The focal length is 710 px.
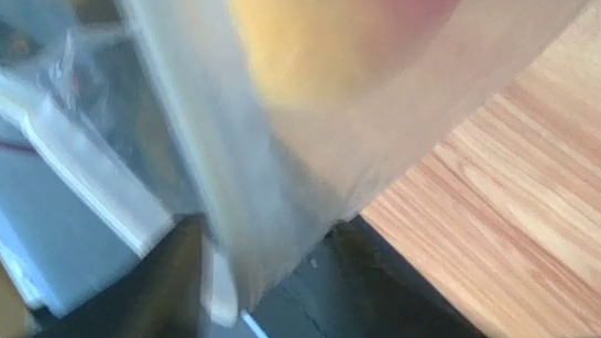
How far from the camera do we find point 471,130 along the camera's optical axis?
0.336m

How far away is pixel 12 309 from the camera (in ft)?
4.825

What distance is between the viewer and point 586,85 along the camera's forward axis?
28.7cm

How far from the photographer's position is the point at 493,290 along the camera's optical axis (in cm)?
35.8

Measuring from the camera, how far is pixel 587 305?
320mm

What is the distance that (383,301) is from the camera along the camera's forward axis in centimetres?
9.9

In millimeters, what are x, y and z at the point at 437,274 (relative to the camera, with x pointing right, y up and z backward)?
(72, -56, -384)

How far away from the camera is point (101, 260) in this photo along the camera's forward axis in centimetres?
75.7

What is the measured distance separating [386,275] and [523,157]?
23.0 centimetres

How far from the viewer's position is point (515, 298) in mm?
350

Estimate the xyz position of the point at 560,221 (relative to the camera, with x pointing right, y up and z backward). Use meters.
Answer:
(0.113, -0.023, -0.316)

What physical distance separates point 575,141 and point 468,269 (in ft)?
0.315

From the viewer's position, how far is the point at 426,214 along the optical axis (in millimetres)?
377

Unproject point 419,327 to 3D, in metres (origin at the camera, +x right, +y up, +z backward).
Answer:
(0.014, -0.019, -0.088)
